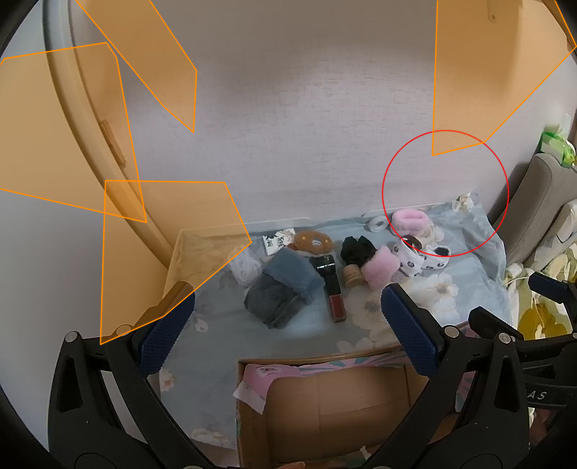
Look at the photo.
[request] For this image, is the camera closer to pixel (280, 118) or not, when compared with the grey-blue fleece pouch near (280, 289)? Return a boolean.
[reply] true
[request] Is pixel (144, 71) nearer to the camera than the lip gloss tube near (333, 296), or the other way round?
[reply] pixel (144, 71)
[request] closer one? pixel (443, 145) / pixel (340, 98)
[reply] pixel (340, 98)
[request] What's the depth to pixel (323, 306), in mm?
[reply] 372
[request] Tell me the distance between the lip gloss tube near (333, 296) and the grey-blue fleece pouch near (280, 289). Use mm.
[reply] 94
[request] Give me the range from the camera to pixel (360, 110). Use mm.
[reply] 276
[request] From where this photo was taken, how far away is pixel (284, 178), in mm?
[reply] 356
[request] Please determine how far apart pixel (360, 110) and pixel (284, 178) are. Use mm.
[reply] 163
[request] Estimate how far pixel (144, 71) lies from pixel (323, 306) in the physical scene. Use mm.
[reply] 471
